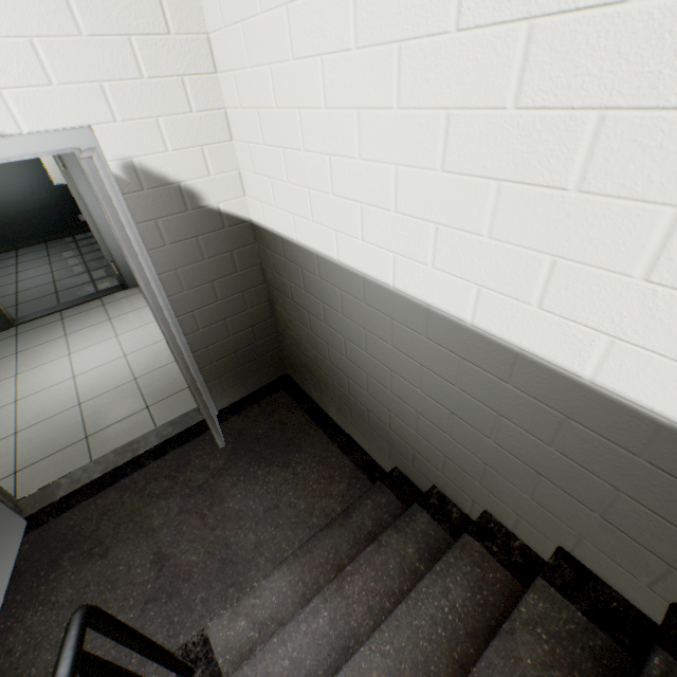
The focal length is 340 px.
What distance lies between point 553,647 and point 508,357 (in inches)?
38.8

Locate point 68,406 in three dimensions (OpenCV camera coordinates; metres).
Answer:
(-2.56, 0.65, 3.21)

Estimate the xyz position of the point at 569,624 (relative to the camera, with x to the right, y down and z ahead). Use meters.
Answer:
(0.81, 1.00, 1.18)

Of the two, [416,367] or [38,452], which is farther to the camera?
[38,452]

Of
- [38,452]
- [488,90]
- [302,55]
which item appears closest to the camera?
[488,90]

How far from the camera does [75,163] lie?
4039mm

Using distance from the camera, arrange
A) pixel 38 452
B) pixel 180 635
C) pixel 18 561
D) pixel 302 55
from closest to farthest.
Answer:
pixel 302 55 → pixel 180 635 → pixel 18 561 → pixel 38 452

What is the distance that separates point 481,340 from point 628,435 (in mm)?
493

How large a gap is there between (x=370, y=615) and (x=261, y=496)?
3.58 ft

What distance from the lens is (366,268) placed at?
1.61 meters

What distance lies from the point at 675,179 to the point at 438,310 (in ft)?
2.49

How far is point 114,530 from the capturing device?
225 centimetres

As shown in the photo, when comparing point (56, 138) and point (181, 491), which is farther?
point (181, 491)

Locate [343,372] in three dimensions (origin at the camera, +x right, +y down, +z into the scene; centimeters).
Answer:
(3, 23, 231)

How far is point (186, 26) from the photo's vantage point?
5.77ft

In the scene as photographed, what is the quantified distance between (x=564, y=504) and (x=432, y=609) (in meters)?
0.68

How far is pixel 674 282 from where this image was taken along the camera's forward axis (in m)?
0.75

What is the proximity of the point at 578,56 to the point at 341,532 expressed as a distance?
2.19 metres

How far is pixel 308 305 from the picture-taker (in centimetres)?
229

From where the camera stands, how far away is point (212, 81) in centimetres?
193

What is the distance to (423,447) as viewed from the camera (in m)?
1.90

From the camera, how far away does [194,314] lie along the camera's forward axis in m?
2.48

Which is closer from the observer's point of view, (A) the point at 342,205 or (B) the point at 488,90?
(B) the point at 488,90
